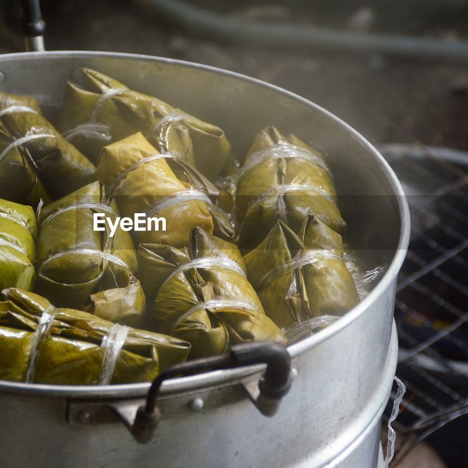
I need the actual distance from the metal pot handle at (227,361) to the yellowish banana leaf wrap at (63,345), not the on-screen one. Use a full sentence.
As the crow flies, the metal pot handle at (227,361) to the yellowish banana leaf wrap at (63,345) is 13.6 cm.
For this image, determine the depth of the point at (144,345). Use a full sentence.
Seen from the camera, the point at (144,345) lies at a depth of 66.5 cm.
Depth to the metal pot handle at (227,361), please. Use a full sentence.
From the look of it, the metal pot handle at (227,361) is 57.0 cm from the camera.
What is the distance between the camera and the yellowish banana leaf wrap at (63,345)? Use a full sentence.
The camera's distance to the yellowish banana leaf wrap at (63,345) comes out to 65.9 cm.
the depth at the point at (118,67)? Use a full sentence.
From the look of it, the point at (118,67) is 93.1 cm from the camera.
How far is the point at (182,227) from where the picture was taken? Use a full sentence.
The point at (182,227) appears at a camera distance of 76.8 cm.
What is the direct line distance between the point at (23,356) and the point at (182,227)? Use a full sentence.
distance from the point at (23,356) to the point at (182,227) is roughly 17.1 cm
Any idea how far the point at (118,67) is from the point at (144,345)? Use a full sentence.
The vector from the point at (118,67) to the point at (144,345) has a length of 34.8 cm.
